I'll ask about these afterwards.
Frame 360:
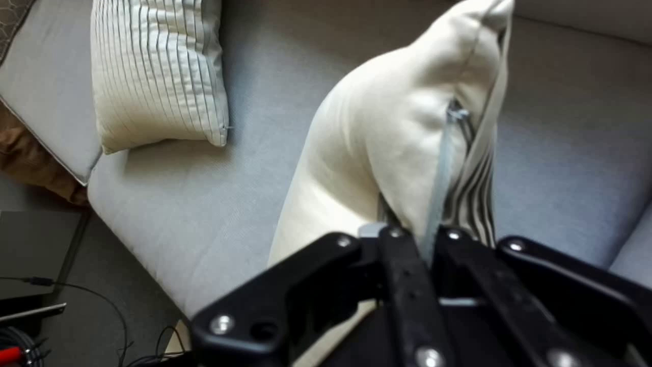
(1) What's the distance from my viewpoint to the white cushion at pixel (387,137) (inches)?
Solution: 6
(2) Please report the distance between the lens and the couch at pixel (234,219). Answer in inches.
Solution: 23
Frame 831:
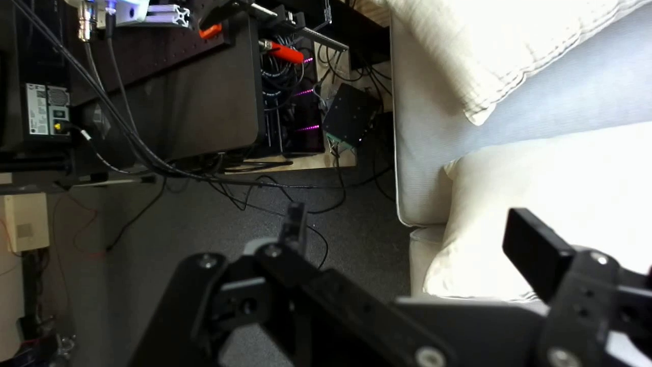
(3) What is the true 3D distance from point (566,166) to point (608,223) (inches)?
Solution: 3
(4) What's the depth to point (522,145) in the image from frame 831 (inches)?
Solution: 21
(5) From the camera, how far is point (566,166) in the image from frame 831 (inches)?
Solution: 19
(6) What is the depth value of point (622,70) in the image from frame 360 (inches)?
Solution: 15
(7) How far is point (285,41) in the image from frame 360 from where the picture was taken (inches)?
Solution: 23
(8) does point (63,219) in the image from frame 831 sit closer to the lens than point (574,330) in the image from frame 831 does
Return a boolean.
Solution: false
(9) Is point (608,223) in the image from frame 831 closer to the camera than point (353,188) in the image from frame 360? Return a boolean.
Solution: false
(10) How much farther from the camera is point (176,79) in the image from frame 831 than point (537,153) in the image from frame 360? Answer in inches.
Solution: 6
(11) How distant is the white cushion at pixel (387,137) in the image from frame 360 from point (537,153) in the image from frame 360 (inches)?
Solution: 13
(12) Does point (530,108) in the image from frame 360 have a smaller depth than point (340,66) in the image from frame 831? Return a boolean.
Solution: true
